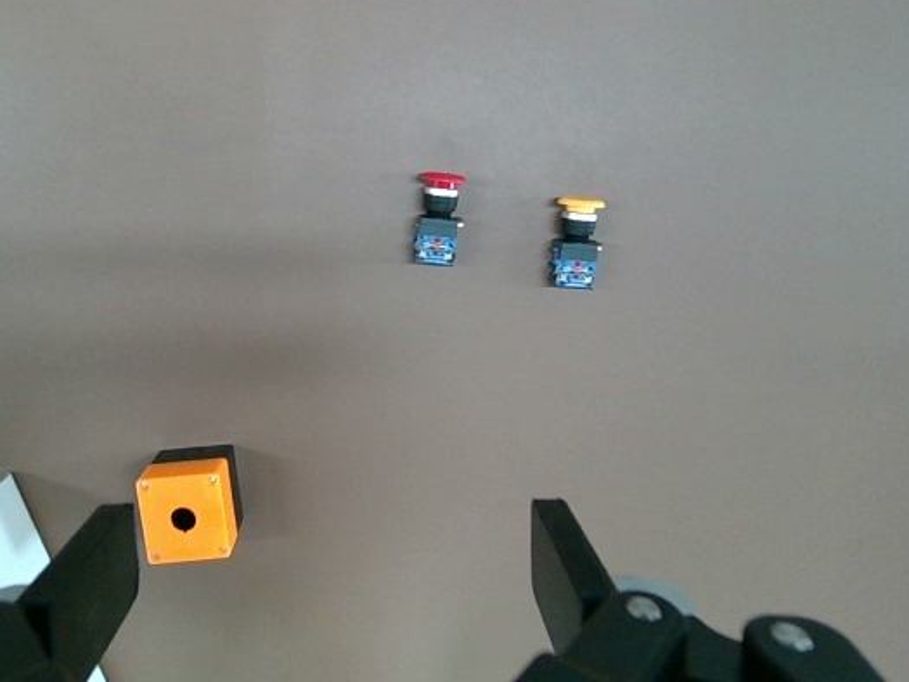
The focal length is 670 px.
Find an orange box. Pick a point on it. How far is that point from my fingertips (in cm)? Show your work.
Where the fingertips would meet: pixel (334, 513), depth ≈ 16.4 cm
Orange box: pixel (187, 492), depth ≈ 56.4 cm
Forward = object depth − fingertip depth = 56.4 − 16.4 = 40.0 cm
Right of the fingertips ≈ -15.0 cm
Down from the fingertips ≈ 12.9 cm
Total distance = √(forward² + right² + down²) = √(40.0² + (-15.0)² + 12.9²) = 44.6 cm
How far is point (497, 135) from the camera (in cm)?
57.9
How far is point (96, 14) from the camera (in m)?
0.564
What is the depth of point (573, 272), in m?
0.572
